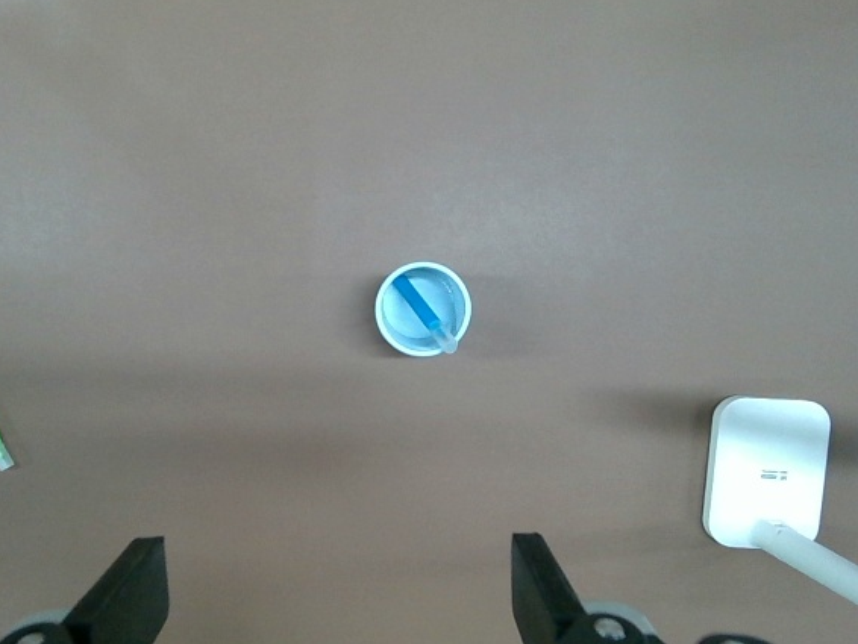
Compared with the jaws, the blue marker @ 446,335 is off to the right.
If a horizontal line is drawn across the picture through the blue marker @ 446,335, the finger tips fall below it.
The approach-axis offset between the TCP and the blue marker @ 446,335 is 41 centimeters.
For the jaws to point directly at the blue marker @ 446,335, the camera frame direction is up.
